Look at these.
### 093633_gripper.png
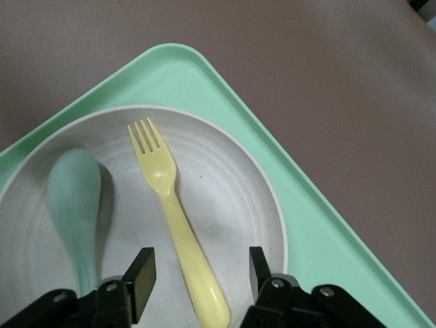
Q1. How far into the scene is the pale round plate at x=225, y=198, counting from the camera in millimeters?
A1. 204 millimeters

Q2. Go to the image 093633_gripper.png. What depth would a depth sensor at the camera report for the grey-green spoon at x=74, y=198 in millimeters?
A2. 177 millimeters

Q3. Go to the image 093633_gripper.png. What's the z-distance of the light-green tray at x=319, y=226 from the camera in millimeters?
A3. 207 millimeters

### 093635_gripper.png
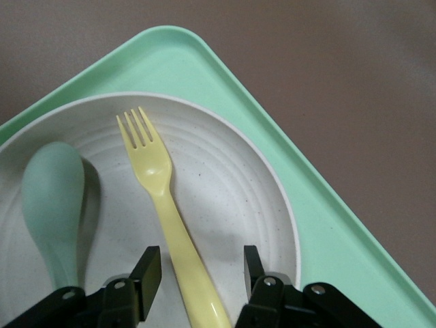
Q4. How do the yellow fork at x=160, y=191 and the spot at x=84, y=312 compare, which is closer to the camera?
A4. the spot at x=84, y=312

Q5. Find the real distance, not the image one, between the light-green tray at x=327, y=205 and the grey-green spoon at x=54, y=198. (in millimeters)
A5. 176 millimeters

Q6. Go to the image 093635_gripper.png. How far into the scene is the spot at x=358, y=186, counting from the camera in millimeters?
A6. 193 millimeters

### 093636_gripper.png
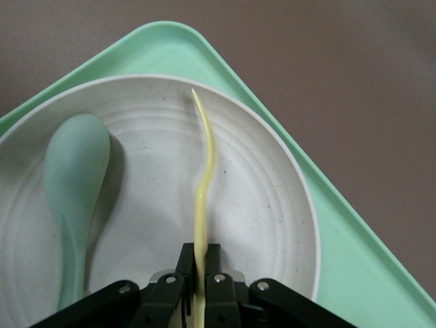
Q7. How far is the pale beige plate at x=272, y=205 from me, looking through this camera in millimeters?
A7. 167 millimeters

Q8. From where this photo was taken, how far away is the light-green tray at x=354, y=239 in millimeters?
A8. 176 millimeters

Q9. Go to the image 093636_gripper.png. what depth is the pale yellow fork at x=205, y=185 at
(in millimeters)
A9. 172 millimeters

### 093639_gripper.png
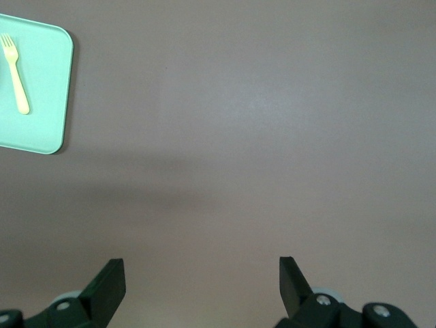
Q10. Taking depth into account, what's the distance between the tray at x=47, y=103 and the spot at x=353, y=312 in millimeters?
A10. 649 millimeters

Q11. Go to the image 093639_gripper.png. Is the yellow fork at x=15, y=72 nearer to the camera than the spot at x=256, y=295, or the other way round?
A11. the yellow fork at x=15, y=72

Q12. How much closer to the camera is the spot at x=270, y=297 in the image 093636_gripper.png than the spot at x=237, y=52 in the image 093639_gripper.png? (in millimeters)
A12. 459 millimeters

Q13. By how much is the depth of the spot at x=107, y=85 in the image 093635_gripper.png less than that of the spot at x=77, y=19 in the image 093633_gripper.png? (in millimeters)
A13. 39 millimeters

